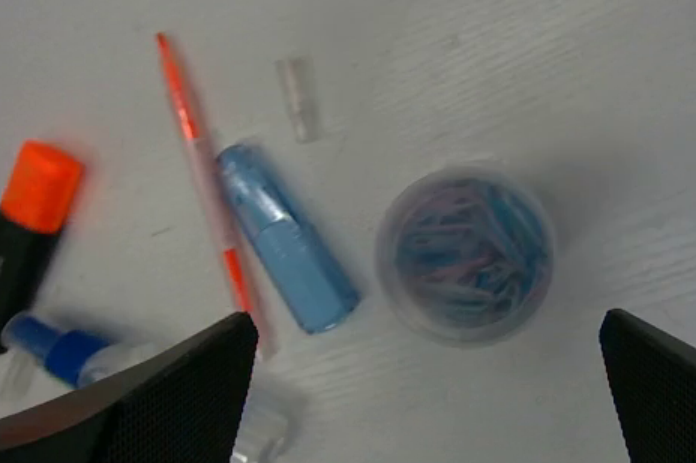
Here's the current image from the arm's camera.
Planning a pinch grasp on the blue eraser at (320, 294): how wide is it (centimetres)? Answer in JSON.
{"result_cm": 2.6}
Give me the direct distance from the orange-capped highlighter at (47, 174) to the orange pen at (197, 143). [centimetres] Answer in JSON.
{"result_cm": 6.6}
Compute the real length of the blue eraser at (320, 294). [centimetres] Answer in JSON.
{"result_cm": 8.4}
